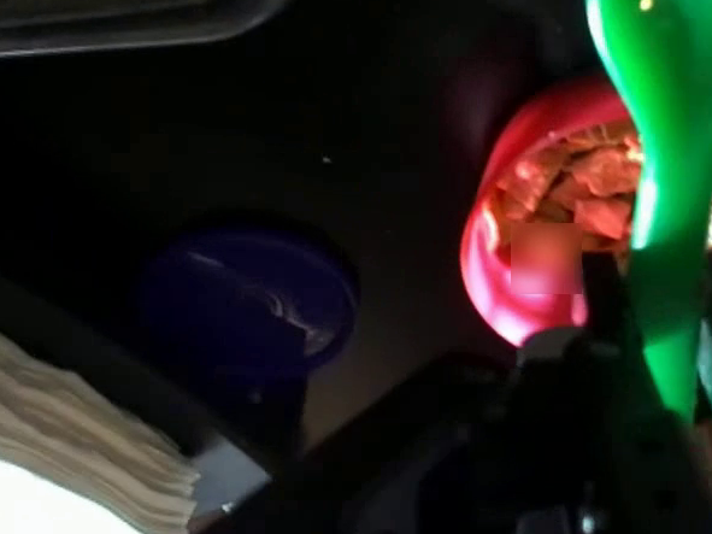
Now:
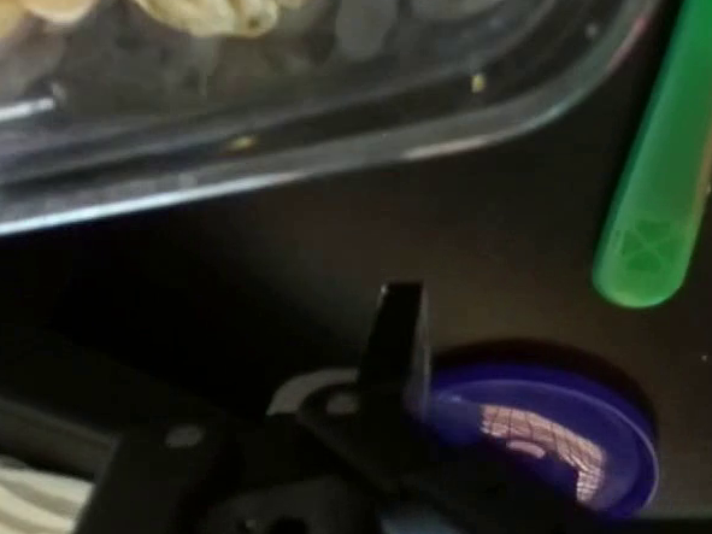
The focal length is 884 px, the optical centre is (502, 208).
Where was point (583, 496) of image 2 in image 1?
[307, 338]
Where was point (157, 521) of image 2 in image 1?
on the gripper
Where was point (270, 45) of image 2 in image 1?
out of view
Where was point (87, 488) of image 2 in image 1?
out of view
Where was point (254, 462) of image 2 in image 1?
on the gripper
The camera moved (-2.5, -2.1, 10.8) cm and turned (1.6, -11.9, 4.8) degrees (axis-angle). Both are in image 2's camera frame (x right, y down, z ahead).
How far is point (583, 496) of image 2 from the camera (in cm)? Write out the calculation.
Match in image 1: (307, 338)
Lens distortion: small
With the camera's turn undone = (307, 338) rotated by (-1.6, 11.9, -4.8) degrees = (505, 368)
Parallax in y = 368 - 496 = -128 px
Pixels from centre = 368 - 208 = 160 px
Depth = (focal length * move down - pixels from centre * move ahead) / parallax = (884 * (-2.1) - 160 * 10.8) / (-128) = (-1856.4 - 1728) / (-128) = -3584.4 / (-128) = 28.0 cm
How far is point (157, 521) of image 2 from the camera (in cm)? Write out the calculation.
Match in image 1: it moves with the camera, so can't triangulate
Estimated depth ~ 9.2 cm
